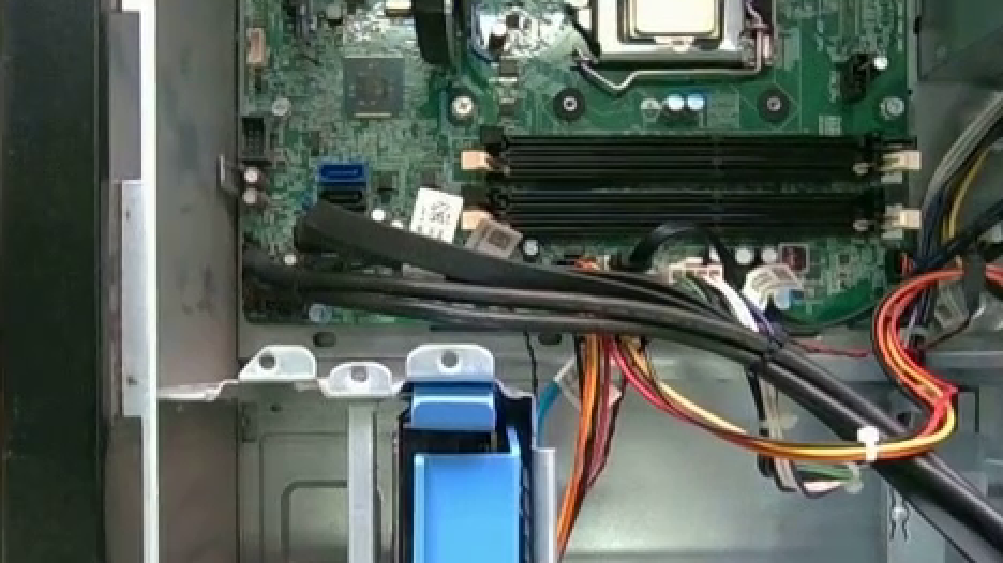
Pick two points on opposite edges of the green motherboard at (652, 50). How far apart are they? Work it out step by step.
Real size: about 24.4 cm
Endpoints: (243, 50), (905, 50)
Apparent size = 905 - 243 = 662 px
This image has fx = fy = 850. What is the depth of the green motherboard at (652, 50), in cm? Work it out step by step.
Depth = focal length * real size / apparent size = 850 * 24.4 / 662 = 31.3 cm
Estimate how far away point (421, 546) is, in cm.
16.5
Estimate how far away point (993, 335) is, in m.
0.309
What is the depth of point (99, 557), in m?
0.152
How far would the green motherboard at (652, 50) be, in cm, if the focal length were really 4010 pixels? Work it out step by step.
Depth = focal length * real size / apparent size = 4010 * 24.4 / 662 = 147.8 cm
